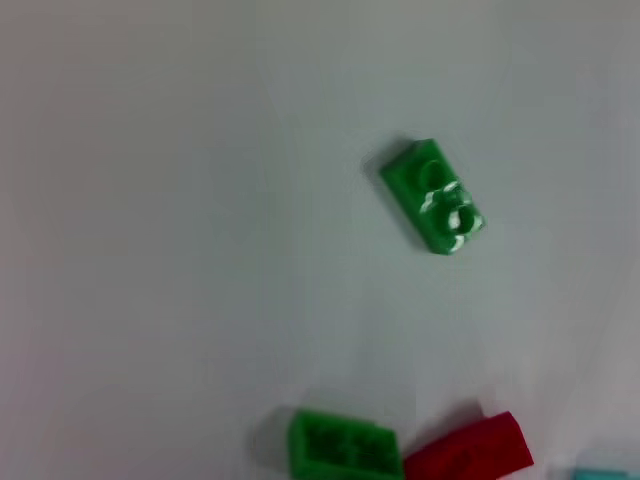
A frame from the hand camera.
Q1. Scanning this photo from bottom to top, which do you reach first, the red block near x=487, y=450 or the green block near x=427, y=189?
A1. The red block

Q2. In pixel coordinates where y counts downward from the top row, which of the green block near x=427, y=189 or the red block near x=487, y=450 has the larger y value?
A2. The red block

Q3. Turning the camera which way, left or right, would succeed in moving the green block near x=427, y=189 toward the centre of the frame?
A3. Right

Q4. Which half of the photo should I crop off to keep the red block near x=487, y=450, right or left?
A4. Left

